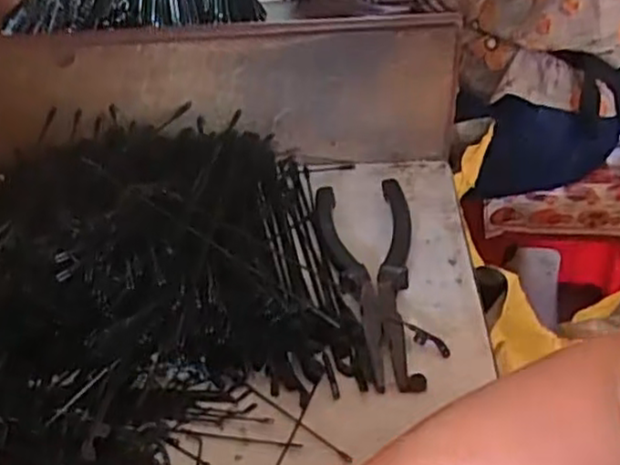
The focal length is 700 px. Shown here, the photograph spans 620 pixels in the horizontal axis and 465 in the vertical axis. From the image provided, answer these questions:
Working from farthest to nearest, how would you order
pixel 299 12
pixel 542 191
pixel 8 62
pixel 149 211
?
1. pixel 542 191
2. pixel 299 12
3. pixel 8 62
4. pixel 149 211

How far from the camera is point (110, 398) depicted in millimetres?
378

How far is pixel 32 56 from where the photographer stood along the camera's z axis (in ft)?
1.74

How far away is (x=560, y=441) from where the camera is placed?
28.4 cm

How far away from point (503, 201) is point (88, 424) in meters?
0.74

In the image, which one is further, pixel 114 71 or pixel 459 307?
pixel 114 71

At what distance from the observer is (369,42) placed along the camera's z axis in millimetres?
519

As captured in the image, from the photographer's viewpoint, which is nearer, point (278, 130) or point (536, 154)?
point (278, 130)

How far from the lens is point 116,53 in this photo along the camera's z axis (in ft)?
1.73

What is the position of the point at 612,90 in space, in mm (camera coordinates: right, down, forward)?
(372, -175, 886)

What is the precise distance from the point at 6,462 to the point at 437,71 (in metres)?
0.38

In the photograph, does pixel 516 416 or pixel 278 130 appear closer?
pixel 516 416

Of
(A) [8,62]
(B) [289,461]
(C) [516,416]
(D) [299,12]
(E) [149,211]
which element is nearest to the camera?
(C) [516,416]

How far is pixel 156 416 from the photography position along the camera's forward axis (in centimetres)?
38.1

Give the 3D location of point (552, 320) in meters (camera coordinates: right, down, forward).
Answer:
(0.562, 0.204, 1.657)

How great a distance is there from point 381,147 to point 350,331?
19.9cm

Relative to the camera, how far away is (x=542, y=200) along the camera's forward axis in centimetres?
99.0

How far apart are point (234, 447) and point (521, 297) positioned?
24.5 centimetres

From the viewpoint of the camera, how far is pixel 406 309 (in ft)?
1.45

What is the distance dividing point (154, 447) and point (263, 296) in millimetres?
105

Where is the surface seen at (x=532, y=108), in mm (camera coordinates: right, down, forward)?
(278, -155, 893)

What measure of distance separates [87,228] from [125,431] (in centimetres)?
11.6

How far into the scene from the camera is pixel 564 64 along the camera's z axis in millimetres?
859
